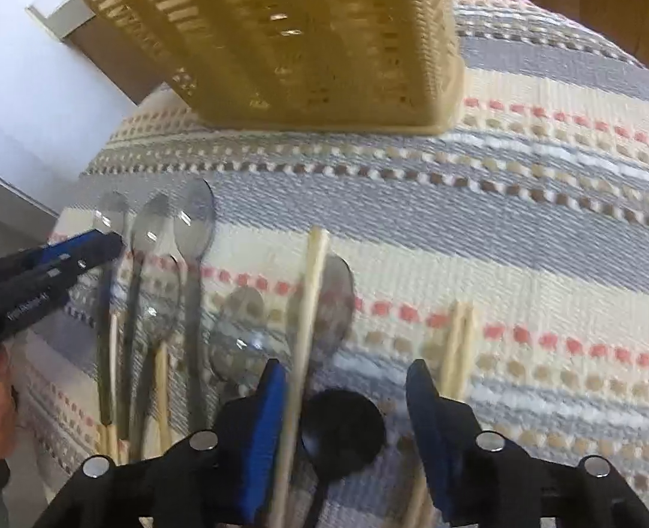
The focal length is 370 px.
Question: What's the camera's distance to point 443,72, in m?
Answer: 0.154 m

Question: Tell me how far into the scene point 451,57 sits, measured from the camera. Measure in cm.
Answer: 15.7 cm

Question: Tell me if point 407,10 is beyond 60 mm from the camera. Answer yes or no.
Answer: yes

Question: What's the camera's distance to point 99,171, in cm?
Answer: 29.5 cm

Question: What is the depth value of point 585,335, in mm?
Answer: 129 mm

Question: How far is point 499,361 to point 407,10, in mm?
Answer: 148 mm

